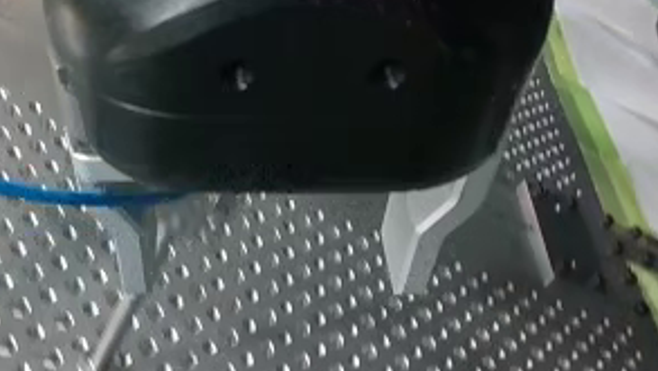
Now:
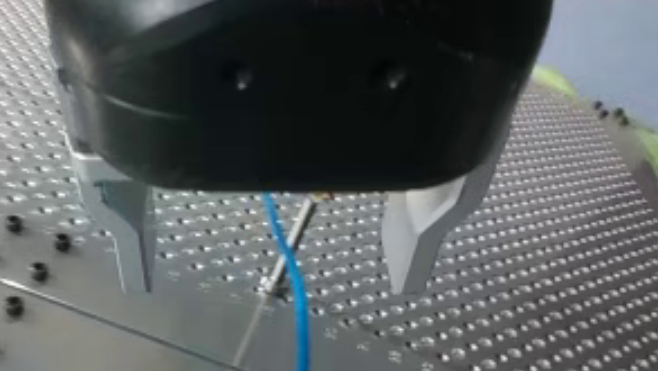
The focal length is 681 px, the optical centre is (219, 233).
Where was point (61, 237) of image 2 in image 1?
out of view
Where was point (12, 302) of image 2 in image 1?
out of view
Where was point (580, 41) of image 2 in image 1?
out of view
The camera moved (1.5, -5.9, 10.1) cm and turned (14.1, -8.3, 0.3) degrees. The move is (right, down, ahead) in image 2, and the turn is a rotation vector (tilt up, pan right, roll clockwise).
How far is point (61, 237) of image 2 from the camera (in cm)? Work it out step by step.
Same point in image 1: out of view, so can't triangulate
Estimated depth ~ 39.9 cm
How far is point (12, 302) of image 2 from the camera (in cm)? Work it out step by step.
Same point in image 1: out of view, so can't triangulate
Estimated depth ~ 34.8 cm
